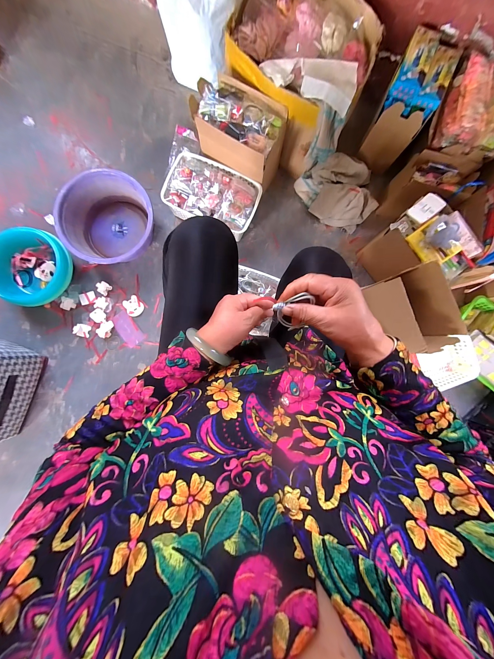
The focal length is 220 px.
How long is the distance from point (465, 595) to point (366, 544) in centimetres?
5.1

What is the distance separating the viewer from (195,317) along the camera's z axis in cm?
38.3

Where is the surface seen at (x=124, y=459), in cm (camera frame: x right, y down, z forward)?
(-10.4, 11.1, 19.0)

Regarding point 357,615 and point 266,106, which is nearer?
point 357,615

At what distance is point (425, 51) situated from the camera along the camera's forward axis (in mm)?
618

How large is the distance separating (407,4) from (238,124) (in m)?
0.607

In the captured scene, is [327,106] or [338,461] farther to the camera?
[327,106]

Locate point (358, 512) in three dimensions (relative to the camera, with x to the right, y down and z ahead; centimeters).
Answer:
(7.4, 12.2, 14.8)

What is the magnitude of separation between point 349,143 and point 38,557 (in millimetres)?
1389

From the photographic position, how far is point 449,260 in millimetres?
632

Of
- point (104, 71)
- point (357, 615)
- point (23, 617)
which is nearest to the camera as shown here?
point (357, 615)

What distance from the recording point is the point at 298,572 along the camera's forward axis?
0.410 ft

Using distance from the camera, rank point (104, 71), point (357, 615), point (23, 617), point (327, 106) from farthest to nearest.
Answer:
point (104, 71) → point (327, 106) → point (23, 617) → point (357, 615)

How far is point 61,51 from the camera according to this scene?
802 mm

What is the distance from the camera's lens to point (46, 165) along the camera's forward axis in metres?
0.788

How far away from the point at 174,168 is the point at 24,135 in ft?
1.895

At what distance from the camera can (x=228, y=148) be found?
66.2 cm

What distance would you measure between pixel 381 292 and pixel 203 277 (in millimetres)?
468

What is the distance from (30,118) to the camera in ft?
2.580

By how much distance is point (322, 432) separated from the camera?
20.0 centimetres

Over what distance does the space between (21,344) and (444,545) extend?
3.576ft

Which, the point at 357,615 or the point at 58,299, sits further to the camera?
the point at 58,299

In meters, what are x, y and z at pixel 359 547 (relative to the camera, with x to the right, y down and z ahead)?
(0.066, 0.127, 0.130)
